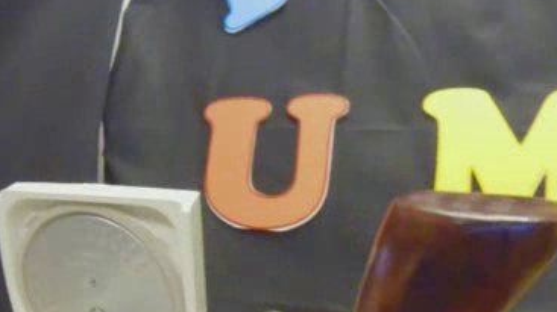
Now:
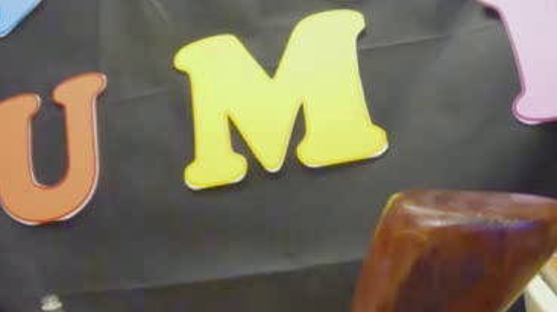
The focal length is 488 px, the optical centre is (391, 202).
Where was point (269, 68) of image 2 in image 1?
[518, 133]
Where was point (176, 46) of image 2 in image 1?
[427, 88]
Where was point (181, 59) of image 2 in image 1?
[430, 103]
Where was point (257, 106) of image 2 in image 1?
[501, 167]
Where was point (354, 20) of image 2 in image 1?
out of view
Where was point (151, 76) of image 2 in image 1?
[396, 112]
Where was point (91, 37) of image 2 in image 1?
[336, 57]
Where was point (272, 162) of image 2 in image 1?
hidden
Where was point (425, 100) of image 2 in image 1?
out of view
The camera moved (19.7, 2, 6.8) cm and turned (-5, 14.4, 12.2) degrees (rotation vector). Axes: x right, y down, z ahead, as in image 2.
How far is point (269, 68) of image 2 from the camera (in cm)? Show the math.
Same point in image 1: (518, 133)
Lens distortion: too large to triangulate
Depth by eye ~ 83.4 cm
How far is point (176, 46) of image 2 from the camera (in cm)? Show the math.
Same point in image 1: (427, 88)
Lens distortion: too large to triangulate
Depth by eye ~ 82.0 cm
